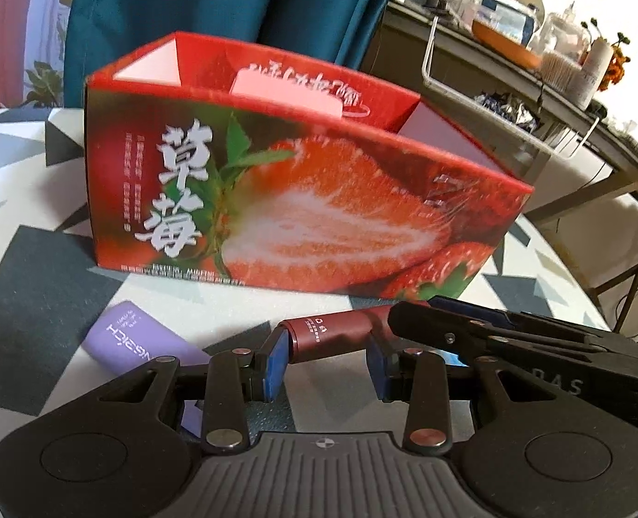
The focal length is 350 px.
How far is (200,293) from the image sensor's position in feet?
0.730

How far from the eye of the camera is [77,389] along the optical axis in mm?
142

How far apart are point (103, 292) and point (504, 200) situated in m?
0.285

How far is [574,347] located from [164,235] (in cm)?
22.7

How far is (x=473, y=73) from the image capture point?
577mm

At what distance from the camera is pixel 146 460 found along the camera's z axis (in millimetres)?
50

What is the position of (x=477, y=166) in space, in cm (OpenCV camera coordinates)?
(10.2, -5.9, 20.1)

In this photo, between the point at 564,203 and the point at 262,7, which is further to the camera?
the point at 564,203

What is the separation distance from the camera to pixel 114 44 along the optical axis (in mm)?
322

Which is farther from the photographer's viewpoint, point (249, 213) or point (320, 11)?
point (320, 11)

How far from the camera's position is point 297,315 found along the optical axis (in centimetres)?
23.7

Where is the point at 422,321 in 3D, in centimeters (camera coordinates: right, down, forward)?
(4.9, 3.0, 15.7)

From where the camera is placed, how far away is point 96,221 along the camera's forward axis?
179mm

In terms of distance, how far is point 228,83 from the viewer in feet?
1.104

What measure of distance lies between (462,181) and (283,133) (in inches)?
4.67

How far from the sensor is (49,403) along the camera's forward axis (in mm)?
128

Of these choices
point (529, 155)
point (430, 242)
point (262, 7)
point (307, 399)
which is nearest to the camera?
point (307, 399)

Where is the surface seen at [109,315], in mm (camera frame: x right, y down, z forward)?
(-113, 31, 161)

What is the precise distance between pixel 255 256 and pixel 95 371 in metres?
0.124

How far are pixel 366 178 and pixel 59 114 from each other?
433 mm

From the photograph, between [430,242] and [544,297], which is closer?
[430,242]

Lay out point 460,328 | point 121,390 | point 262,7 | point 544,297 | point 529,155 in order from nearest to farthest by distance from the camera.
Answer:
point 121,390
point 460,328
point 262,7
point 544,297
point 529,155

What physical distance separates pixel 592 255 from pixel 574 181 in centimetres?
37.0
